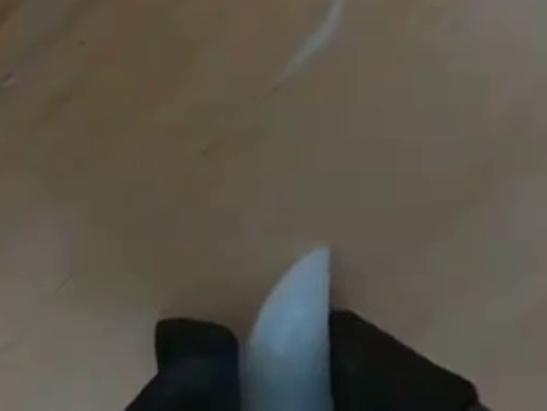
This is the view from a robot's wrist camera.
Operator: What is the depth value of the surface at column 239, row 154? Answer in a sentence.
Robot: From the viewpoint of this photo, the surface at column 239, row 154 is 9.5 cm away.
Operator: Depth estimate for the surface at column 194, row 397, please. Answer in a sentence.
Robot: The range from the camera to the surface at column 194, row 397 is 7.2 cm.
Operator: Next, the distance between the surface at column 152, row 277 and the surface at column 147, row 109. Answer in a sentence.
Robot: As the crow flies, the surface at column 152, row 277 to the surface at column 147, row 109 is 2.5 cm.
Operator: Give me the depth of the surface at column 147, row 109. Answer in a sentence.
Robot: In camera coordinates, the surface at column 147, row 109 has a depth of 9.1 cm.
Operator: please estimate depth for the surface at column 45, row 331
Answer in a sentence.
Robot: Looking through the camera, the surface at column 45, row 331 is about 10.1 cm away.
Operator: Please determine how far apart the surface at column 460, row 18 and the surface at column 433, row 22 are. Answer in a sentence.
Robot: The distance from the surface at column 460, row 18 to the surface at column 433, row 22 is 0.4 cm.
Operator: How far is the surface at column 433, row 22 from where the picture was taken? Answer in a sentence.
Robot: The depth of the surface at column 433, row 22 is 9.2 cm.
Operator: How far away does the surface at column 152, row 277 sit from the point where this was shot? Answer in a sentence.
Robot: The camera depth at the surface at column 152, row 277 is 10.0 cm.
